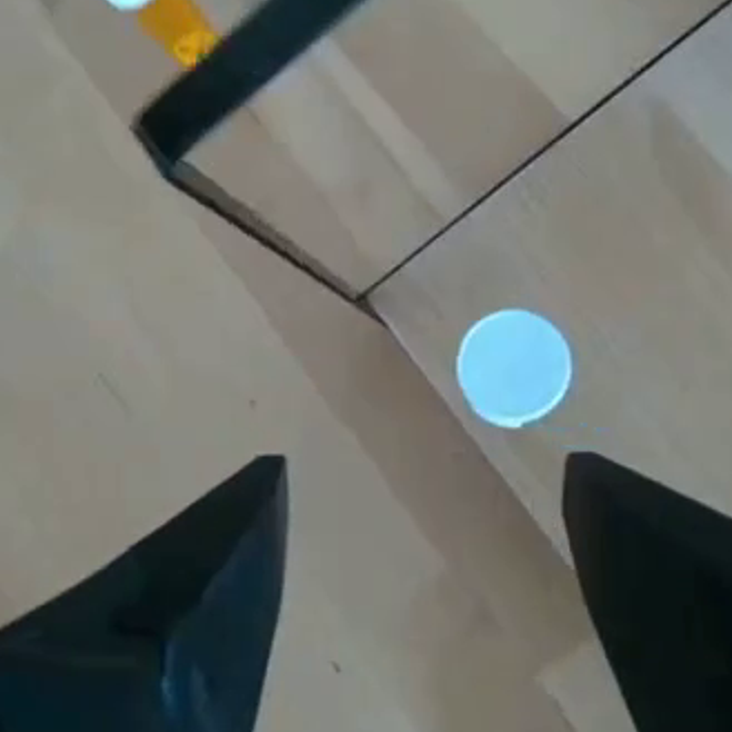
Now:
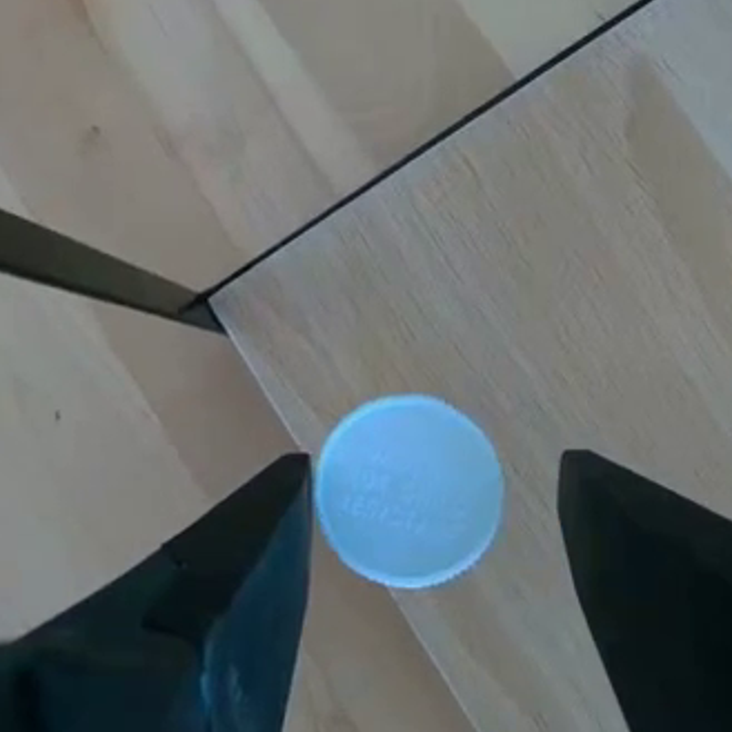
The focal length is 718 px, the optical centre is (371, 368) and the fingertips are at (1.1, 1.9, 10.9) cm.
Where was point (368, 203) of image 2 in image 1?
[469, 223]
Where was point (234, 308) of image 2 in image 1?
[385, 301]
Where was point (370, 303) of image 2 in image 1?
[478, 288]
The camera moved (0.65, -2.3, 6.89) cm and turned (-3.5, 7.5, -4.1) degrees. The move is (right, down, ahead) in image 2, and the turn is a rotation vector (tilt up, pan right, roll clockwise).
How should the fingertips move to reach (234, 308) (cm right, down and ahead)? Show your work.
Same point in image 1: (385, 301)
Lens distortion: small
Without the rotation = (385, 301) rotated by (3.5, -7.5, 4.1) degrees = (297, 254)
Parallax in x = 297 - 234 = 63 px
Pixels from centre = 297 - 371 = -74 px
Depth = (focal length × move right - pixels from centre × move ahead) / parallax = (718 × 0.65 - (-74) × 6.89) / 63 = (466.7 - (-509.86)) / 63 = 976.56 / 63 = 15.5 cm
Right of the camera = (x - centre x) × depth / focal length = (234 - 371) × 15.5 / 718 = -3.0 cm
Down from the camera = (y - centre y) × depth / focal length = (308 - 368) × 15.5 / 718 = -1.3 cm
From the fingertips = (right, down, depth) - fingertips = (-3.0, -1.3, 15.5) - (1.1, 1.9, 10.9) = (-4.1, -3.2, 4.6) cm
Would the fingertips close on that exact spot? no
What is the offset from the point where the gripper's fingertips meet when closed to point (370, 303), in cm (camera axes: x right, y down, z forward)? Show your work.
Same point in image 1: (478, 288)
Lens distortion: small
Without the rotation = (478, 288) rotated by (3.5, -7.5, 4.1) degrees = (391, 249)
Parallax in y = 249 - 303 = -54 px
Pixels from centre = 249 - 368 = -119 px
Depth = (focal length × move down - pixels from centre × move ahead) / parallax = (718 × (-2.3) - (-119) × 6.89) / (-54) = (-1651.4 - (-819.91)) / (-54) = -831.49 / (-54) = 15.4 cm
Right of the camera = (x - centre x) × depth / focal length = (370 - 371) × 15.4 / 718 = 0.0 cm
Down from the camera = (y - centre y) × depth / focal length = (303 - 368) × 15.4 / 718 = -1.4 cm
From the fingertips = (right, down, depth) - fingertips = (0.0, -1.4, 15.4) - (1.1, 1.9, 10.9) = (-1.1, -3.3, 4.5) cm
Would the fingertips close on that exact spot? no
